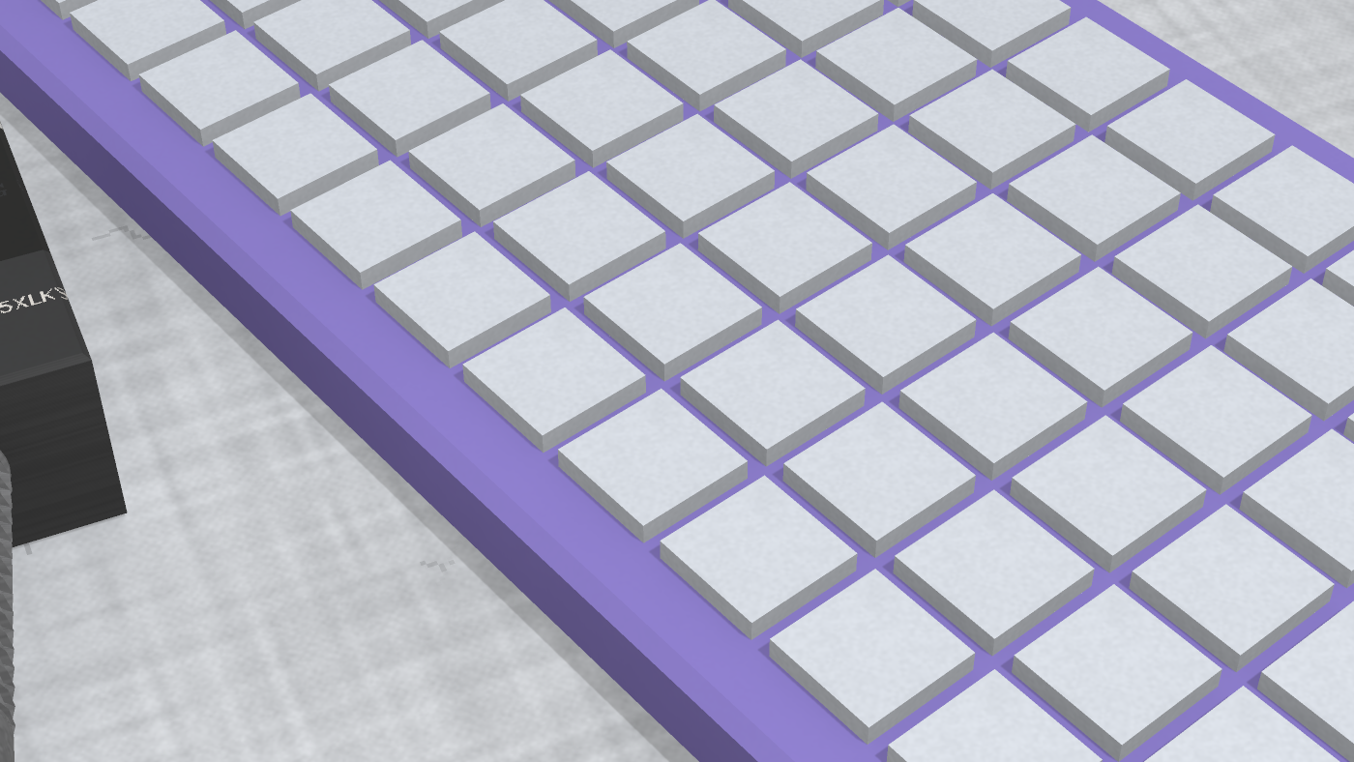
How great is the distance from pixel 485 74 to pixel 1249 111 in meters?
0.107

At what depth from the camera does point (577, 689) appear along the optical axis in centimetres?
29.2

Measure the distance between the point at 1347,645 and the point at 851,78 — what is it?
114 millimetres

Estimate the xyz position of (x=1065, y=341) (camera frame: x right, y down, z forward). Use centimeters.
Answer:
(4.8, -0.5, 30.9)

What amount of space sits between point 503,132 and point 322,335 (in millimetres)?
42

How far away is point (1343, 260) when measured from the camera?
320 millimetres

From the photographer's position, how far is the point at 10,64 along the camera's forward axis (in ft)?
1.180

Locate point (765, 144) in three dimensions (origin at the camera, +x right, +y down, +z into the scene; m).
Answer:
(0.012, -0.032, 0.337)

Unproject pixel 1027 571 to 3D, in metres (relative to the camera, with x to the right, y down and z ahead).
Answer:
(0.040, 0.022, 0.282)

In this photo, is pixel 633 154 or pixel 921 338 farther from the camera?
pixel 633 154

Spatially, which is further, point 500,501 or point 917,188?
point 917,188

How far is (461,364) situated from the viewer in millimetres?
311

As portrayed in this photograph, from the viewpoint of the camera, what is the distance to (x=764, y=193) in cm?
33.4

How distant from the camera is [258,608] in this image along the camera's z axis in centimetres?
30.1

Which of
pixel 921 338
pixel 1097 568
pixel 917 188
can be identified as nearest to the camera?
pixel 1097 568

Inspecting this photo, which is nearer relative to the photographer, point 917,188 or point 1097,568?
point 1097,568

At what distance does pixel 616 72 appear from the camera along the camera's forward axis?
1.142 feet

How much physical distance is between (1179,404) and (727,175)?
0.227 feet

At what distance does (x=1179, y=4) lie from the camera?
38.8cm

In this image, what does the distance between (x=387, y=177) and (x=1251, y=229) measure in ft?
0.375

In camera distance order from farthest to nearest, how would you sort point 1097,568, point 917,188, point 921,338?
point 917,188, point 921,338, point 1097,568

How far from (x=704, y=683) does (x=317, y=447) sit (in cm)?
7.1

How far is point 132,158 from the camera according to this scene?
341mm
